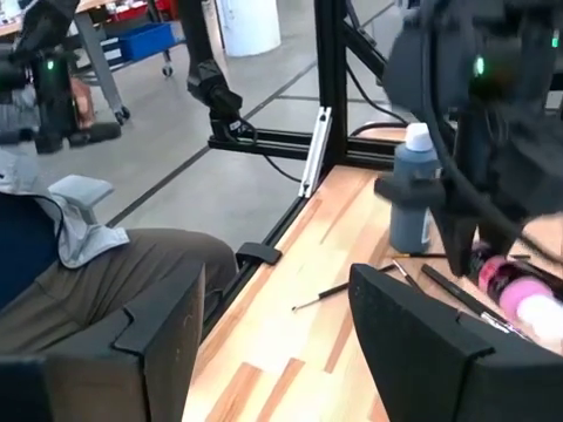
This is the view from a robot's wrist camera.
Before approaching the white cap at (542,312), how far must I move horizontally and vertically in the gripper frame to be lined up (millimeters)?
207 mm to the right / 108 mm down

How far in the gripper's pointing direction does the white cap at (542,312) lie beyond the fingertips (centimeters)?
13.5 cm

